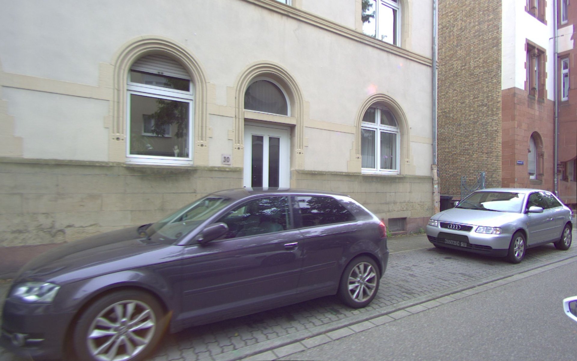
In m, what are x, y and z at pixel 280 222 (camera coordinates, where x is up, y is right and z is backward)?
(-0.61, -0.17, -4.81)

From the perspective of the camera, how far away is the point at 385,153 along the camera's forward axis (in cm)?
946

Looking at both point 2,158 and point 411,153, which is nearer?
point 2,158

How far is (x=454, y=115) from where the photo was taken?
14737mm

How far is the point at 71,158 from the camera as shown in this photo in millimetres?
4704

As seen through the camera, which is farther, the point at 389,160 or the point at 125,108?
the point at 389,160

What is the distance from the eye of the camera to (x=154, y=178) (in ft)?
17.4

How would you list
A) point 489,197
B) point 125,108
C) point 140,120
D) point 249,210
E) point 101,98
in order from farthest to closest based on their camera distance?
point 140,120
point 489,197
point 125,108
point 101,98
point 249,210

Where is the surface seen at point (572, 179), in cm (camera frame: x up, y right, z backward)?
(20, 1570, -1646)

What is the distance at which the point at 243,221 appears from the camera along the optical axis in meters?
4.30

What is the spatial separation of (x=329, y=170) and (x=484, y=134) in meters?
10.1

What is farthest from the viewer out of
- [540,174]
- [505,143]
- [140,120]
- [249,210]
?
[540,174]

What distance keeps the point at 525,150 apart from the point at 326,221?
1507 centimetres

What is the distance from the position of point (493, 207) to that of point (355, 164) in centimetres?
323

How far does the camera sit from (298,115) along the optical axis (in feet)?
23.0

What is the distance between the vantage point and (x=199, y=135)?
19.2 feet

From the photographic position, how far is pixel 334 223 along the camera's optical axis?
3.47 metres

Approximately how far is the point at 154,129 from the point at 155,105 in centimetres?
72

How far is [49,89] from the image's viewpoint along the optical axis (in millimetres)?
4580

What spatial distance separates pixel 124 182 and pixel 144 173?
0.34 m

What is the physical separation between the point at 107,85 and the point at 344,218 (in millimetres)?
4529

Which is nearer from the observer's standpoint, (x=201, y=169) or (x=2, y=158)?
(x=2, y=158)

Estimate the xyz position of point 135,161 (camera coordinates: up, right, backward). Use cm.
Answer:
(34, -270, -515)
